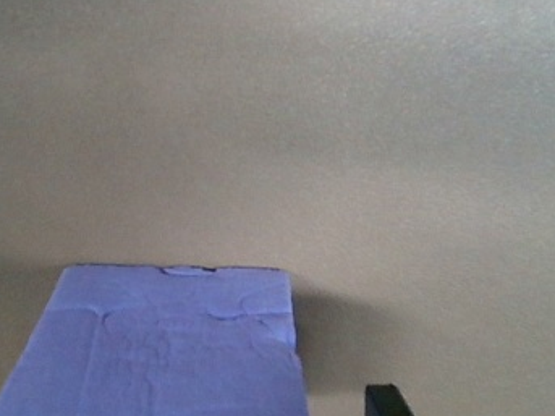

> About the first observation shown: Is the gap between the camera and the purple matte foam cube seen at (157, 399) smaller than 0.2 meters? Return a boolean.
true
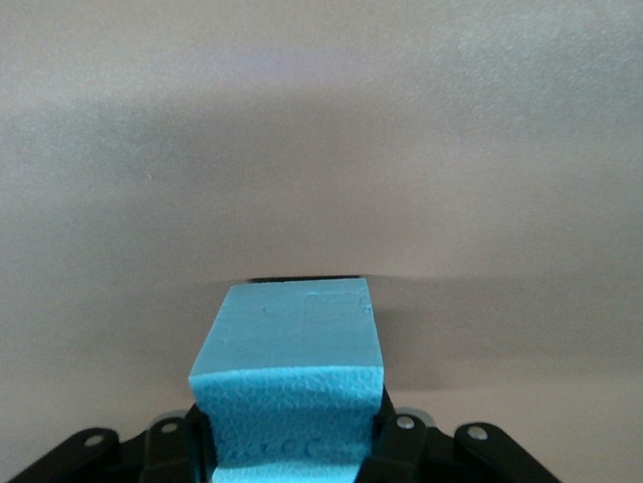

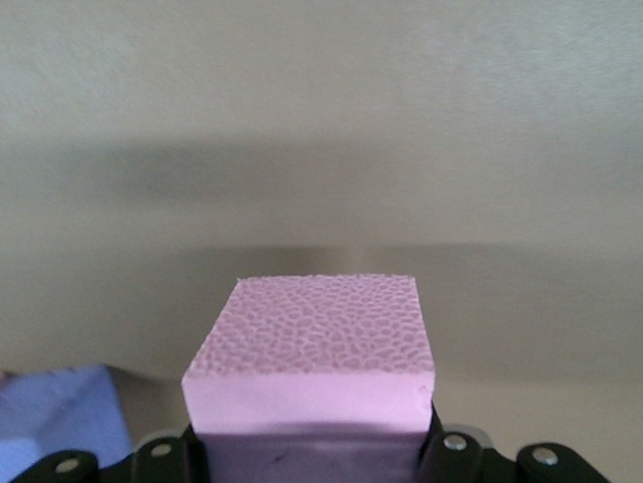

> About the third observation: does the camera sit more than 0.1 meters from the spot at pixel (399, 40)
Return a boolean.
true
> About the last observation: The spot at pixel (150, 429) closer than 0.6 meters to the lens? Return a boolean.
true
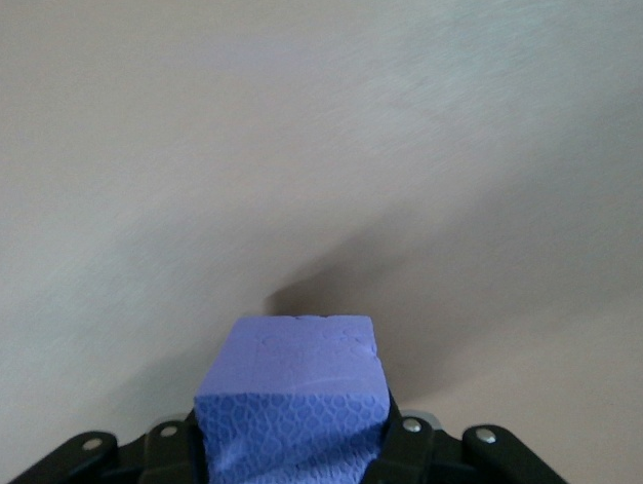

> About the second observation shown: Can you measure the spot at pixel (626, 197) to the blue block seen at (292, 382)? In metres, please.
0.148 meters
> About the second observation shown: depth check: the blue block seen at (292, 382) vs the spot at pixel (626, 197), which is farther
the spot at pixel (626, 197)
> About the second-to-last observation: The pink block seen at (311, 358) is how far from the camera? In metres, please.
0.117 meters
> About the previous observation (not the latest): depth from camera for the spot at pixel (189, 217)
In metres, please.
0.249 meters
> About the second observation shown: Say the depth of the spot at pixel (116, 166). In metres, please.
0.166 meters
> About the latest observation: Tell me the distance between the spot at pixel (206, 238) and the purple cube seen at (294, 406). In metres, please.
0.096 meters
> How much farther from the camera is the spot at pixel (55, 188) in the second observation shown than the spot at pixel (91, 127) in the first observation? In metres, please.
0.026 meters
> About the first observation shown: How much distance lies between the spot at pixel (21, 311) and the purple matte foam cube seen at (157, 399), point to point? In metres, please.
0.066 meters
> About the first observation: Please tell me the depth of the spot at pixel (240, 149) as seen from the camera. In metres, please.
0.151 meters
